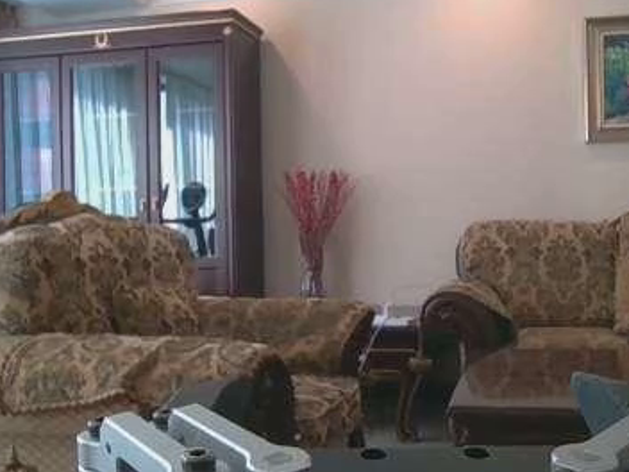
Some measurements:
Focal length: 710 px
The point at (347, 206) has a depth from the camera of 12.8ft.
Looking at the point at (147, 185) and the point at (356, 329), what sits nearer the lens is the point at (356, 329).
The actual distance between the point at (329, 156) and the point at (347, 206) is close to 1.0ft.
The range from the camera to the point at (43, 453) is 5.8ft.
